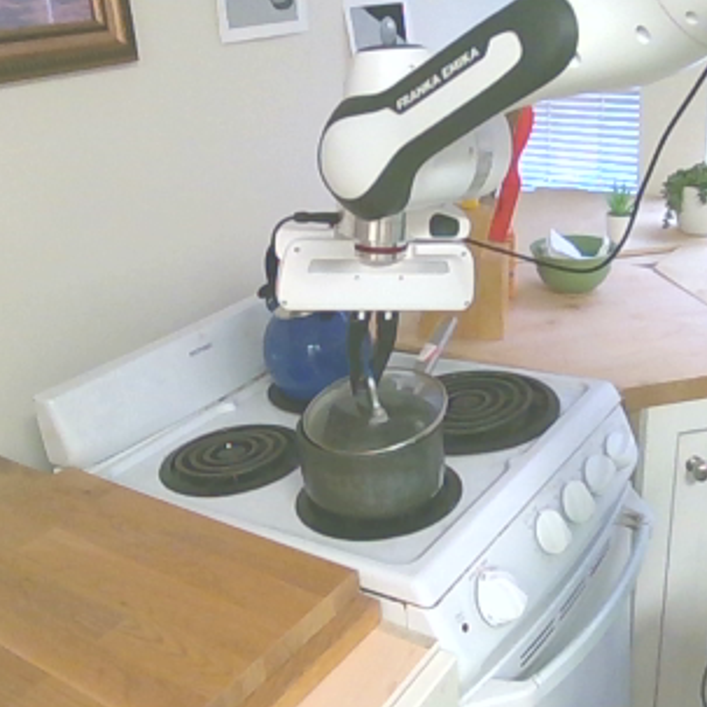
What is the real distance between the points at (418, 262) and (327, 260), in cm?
9.1
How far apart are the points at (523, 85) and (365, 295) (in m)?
0.334
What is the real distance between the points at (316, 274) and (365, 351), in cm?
10.1
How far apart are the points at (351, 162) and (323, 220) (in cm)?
17.3
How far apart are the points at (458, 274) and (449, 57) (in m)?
0.297
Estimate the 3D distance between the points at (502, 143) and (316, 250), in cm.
21.2
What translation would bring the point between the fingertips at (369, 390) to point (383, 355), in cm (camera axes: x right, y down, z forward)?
1.5, -3.7, -2.7
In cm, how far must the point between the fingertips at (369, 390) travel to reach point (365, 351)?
5.3
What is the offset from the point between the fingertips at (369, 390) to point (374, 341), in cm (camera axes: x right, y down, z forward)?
0.5, -5.1, -2.1
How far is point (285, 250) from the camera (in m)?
0.914
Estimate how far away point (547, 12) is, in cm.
62.7
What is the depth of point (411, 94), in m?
0.705
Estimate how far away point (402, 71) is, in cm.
83.2
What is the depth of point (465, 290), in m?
0.953
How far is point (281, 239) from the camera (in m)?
0.921
